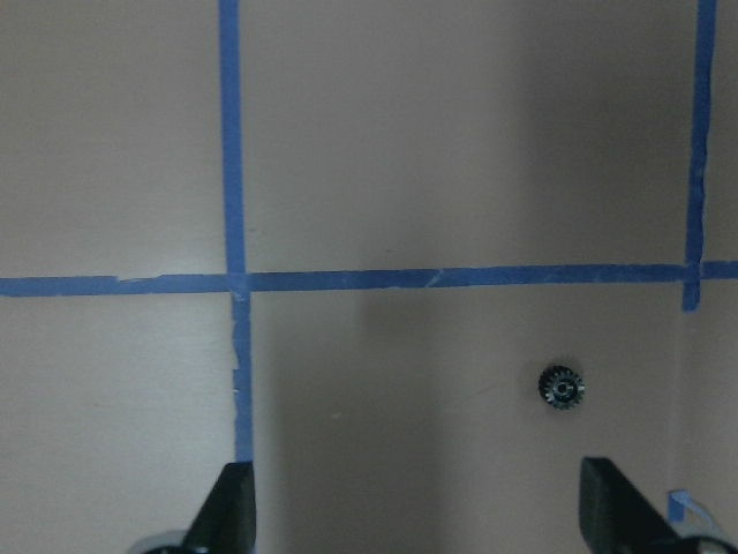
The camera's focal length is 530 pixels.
- Please tell me the depth of point column 102, row 255 as seen from the camera.
a) 11.1 centimeters
b) 28.0 centimeters
c) 17.7 centimeters
- b
- What's the distance from my viewpoint to point column 57, row 214?
a) 27.7 centimeters
b) 6.9 centimeters
c) 13.9 centimeters
- a
- From this vantage point, how far off is point column 197, row 436?
a) 29.1 centimeters
b) 15.4 centimeters
- a
- What's the distance from my viewpoint to point column 482, row 450?
a) 20.2 centimeters
b) 13.8 centimeters
c) 29.5 centimeters
- c
- If you measured straight from point column 468, row 92 to point column 57, row 214 with a ruler, what would you get?
a) 42.7 centimeters
b) 22.2 centimeters
- b
- What is the Euclidean distance between point column 482, row 450 and point column 102, row 255?
a) 209.1 centimeters
b) 22.9 centimeters
c) 100.1 centimeters
d) 47.9 centimeters
- b
- How far into the scene is point column 468, row 92, counting from the camera?
a) 27.5 centimeters
b) 86.0 centimeters
c) 48.6 centimeters
d) 152.3 centimeters
- a
